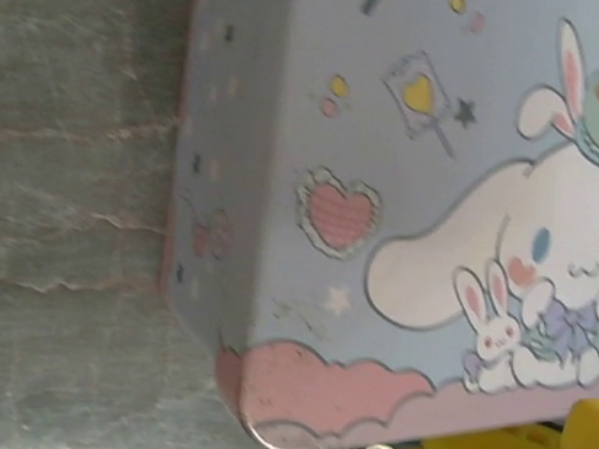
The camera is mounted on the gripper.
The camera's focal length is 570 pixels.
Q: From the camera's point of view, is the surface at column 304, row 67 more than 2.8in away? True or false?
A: true
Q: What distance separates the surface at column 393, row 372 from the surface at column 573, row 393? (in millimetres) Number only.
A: 60
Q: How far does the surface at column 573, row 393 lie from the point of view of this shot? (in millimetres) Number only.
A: 154
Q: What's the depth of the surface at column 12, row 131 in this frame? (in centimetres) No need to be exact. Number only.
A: 15
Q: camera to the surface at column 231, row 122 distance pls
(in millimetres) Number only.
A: 125
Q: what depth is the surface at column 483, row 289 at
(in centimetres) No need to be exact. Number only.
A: 13
